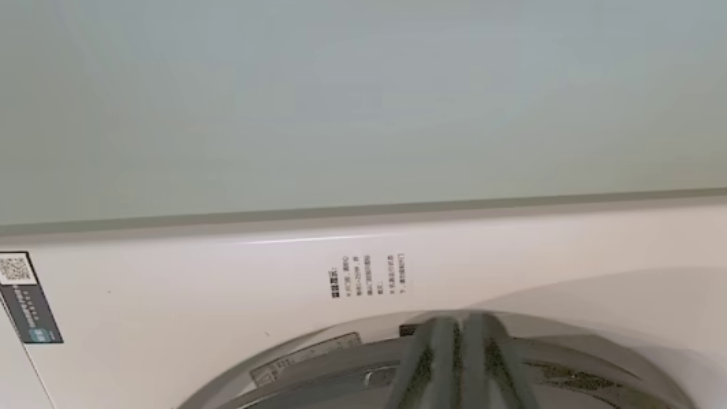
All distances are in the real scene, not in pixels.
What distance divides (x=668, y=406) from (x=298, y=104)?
28.9 cm

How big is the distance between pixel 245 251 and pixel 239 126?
0.072m

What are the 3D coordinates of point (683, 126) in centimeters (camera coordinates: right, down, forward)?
(17.2, -4.3, 34.3)

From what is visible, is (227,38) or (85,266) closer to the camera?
(227,38)

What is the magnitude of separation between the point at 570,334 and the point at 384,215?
0.484 ft

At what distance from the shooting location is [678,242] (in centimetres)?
37.8

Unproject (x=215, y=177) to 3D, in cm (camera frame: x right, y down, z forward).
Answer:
(-7.6, -1.3, 36.0)

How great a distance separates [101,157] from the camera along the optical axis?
14.09 inches

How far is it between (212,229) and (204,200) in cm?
1.8

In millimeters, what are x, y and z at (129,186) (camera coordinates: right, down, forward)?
(-120, -8, 365)

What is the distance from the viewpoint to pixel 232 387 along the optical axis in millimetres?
430

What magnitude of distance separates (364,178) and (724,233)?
0.219 meters

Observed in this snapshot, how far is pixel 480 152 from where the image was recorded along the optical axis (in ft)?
1.152

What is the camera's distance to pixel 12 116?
34.9 cm

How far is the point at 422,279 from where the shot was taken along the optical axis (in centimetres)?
38.9

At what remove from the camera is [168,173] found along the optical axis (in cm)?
35.9

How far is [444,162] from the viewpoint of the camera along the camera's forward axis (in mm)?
354

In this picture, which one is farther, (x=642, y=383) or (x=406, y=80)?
(x=642, y=383)

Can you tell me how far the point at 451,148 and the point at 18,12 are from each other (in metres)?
0.208

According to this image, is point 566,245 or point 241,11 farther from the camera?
point 566,245

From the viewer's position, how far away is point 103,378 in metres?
0.433
